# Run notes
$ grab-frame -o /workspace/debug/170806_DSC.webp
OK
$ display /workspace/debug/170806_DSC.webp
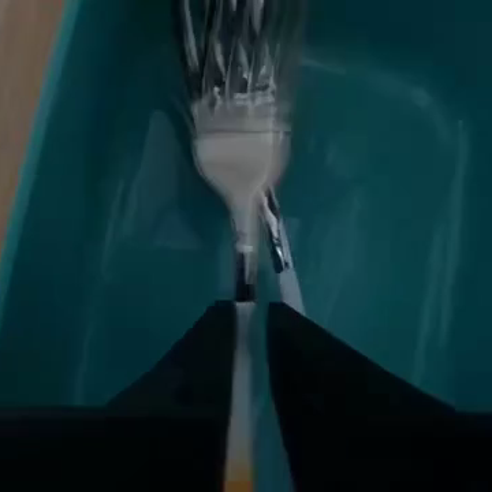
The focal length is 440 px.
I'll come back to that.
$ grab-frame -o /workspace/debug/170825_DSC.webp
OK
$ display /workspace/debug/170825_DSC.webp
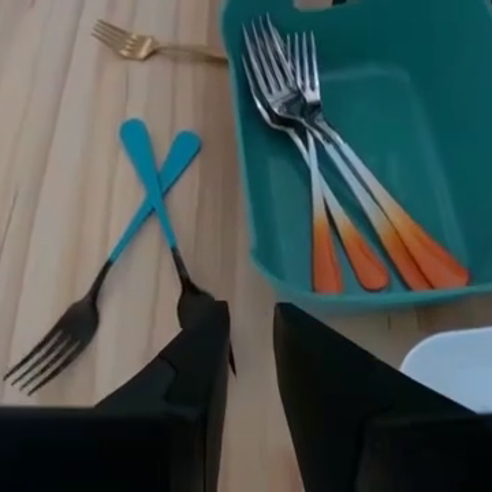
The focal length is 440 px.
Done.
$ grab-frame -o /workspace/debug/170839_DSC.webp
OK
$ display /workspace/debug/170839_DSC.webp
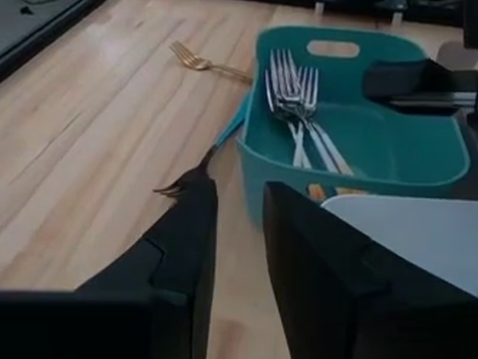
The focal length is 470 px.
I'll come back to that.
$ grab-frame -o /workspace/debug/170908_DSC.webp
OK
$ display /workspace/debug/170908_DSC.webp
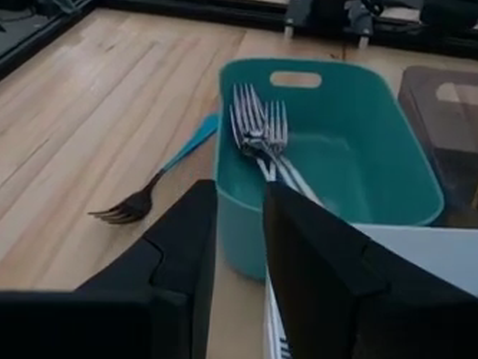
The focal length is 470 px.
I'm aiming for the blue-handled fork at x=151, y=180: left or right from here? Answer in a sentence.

That's left.

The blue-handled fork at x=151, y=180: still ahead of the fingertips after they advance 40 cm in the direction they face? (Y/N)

N.

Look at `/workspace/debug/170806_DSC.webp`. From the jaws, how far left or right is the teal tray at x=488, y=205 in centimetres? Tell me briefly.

Probably 7.6 cm to the right.

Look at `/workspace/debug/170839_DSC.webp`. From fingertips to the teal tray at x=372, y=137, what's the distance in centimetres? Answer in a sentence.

That's about 35.1 cm.

